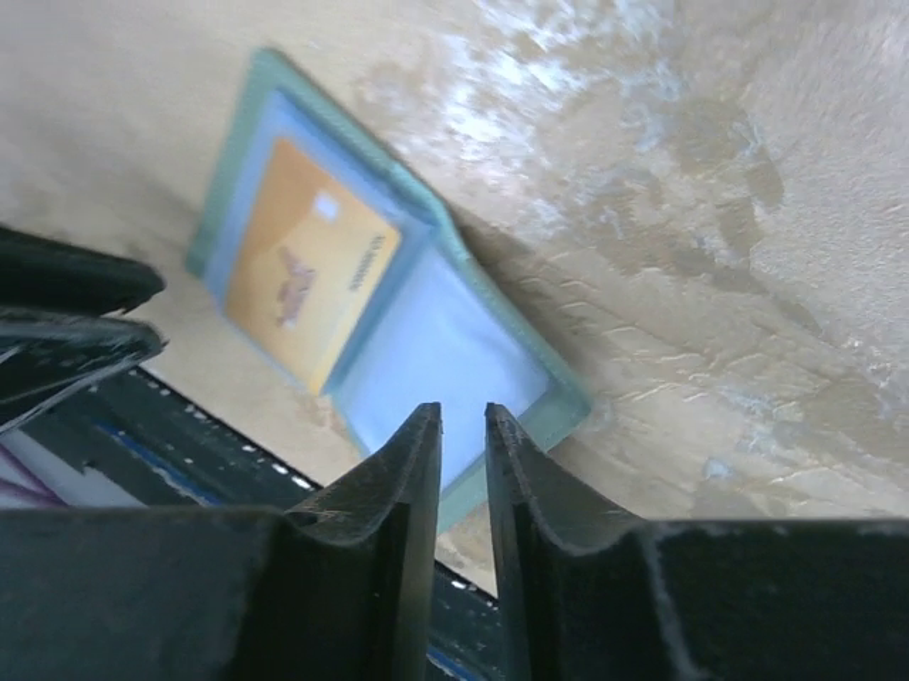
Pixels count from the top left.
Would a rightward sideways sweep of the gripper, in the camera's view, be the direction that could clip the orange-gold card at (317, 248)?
no

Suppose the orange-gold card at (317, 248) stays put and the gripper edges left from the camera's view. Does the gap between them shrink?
yes

